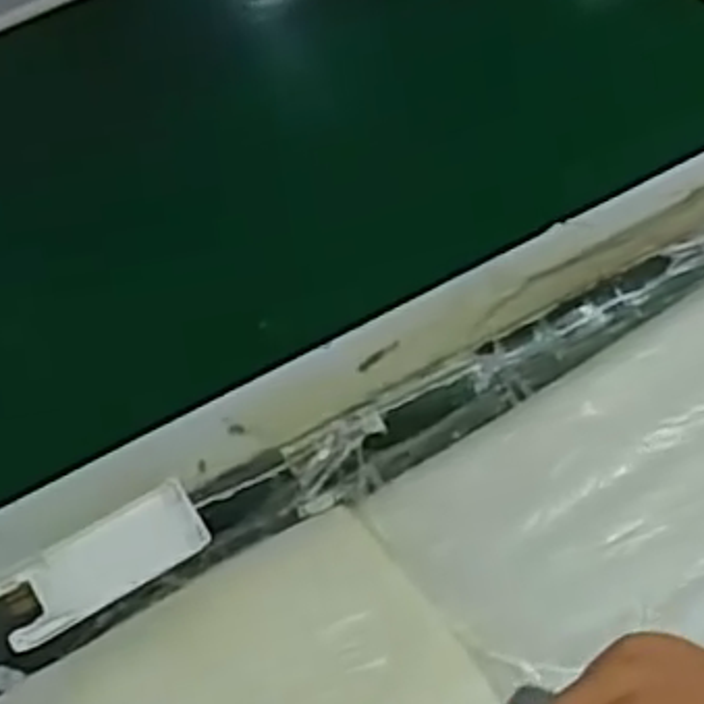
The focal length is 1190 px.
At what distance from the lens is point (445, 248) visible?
81.9 cm

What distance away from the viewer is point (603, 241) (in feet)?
2.175

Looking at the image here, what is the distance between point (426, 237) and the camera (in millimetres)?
825

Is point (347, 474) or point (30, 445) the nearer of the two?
point (347, 474)

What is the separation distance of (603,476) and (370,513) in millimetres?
118

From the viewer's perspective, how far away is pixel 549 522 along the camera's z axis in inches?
23.15

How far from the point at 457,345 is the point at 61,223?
35.6 cm

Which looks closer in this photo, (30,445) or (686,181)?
(686,181)

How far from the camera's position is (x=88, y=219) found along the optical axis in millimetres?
864

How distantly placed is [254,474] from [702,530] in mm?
227

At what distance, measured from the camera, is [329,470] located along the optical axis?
610mm

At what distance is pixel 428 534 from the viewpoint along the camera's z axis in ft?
1.945

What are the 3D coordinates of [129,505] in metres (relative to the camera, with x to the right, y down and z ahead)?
(-0.110, 0.076, 0.591)

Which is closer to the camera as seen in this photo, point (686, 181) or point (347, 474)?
point (347, 474)

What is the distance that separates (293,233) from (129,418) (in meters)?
0.180

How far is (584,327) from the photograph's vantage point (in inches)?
25.12

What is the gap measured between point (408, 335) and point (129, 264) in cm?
29.4

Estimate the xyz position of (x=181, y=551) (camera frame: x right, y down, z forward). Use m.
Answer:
(-0.084, 0.099, 0.588)

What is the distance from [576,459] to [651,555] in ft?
0.198

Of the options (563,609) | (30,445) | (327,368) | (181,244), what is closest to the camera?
(563,609)

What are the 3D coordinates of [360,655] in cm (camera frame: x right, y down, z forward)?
(0.4, 14.3, 55.5)

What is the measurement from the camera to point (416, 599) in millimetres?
564

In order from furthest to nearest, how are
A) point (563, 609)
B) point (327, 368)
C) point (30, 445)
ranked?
point (30, 445) → point (327, 368) → point (563, 609)
